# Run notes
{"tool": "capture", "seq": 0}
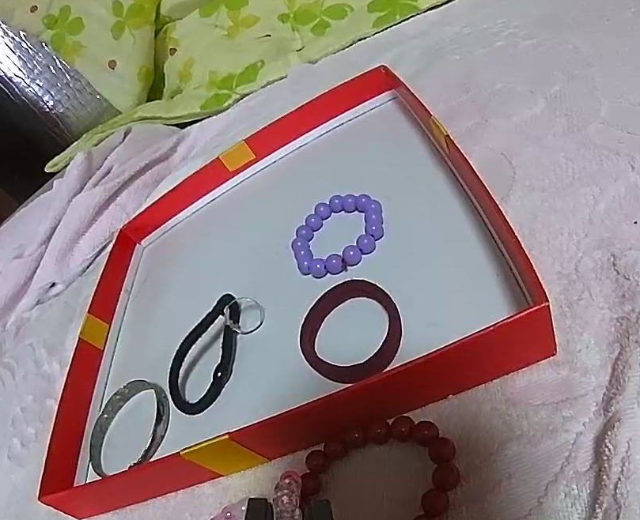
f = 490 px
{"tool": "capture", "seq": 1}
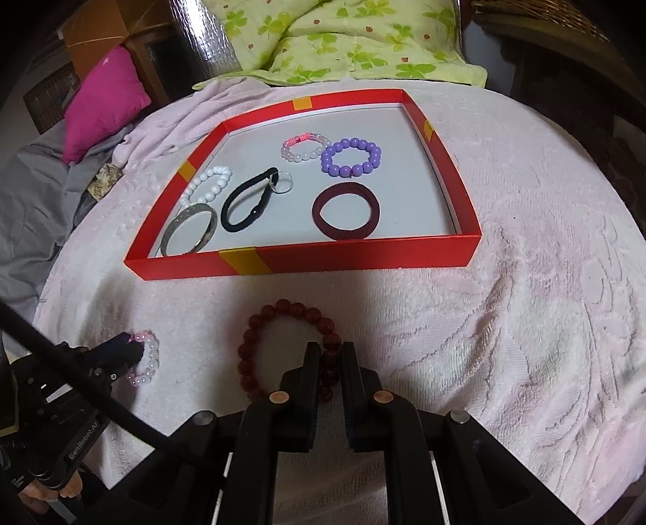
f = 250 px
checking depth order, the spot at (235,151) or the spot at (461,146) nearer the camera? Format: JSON {"value": "spot at (461,146)"}
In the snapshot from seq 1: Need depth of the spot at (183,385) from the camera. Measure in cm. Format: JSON {"value_cm": 13.2}
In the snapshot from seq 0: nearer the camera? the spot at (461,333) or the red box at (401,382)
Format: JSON {"value": "red box at (401,382)"}
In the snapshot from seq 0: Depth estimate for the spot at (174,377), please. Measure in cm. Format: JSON {"value_cm": 23.9}
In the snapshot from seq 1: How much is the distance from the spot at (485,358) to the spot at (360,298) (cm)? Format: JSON {"value_cm": 7.8}
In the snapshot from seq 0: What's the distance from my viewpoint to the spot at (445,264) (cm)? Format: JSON {"value_cm": 21.6}
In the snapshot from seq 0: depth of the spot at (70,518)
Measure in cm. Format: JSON {"value_cm": 23.6}
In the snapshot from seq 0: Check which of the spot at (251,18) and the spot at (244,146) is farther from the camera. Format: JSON {"value": "spot at (251,18)"}
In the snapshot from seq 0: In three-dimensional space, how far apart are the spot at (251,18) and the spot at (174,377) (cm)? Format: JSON {"value_cm": 65.3}
